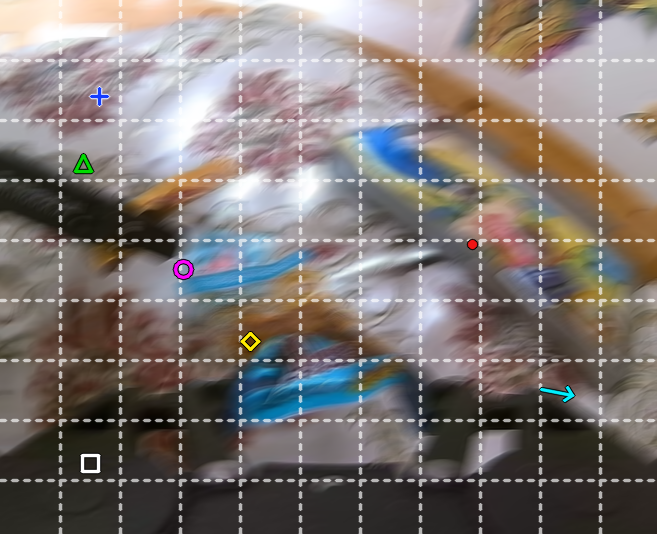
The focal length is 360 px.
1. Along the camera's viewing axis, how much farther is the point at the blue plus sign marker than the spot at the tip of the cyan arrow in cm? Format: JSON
{"answer_cm": 11}
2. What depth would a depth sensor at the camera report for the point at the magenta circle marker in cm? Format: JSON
{"answer_cm": 29}
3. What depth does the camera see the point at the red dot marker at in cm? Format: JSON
{"answer_cm": 29}
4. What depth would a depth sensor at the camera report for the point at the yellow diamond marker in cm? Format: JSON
{"answer_cm": 13}
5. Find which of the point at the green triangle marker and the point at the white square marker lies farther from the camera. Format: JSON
{"answer": "point at the green triangle marker"}
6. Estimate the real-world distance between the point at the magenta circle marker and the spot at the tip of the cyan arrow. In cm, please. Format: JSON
{"answer_cm": 33}
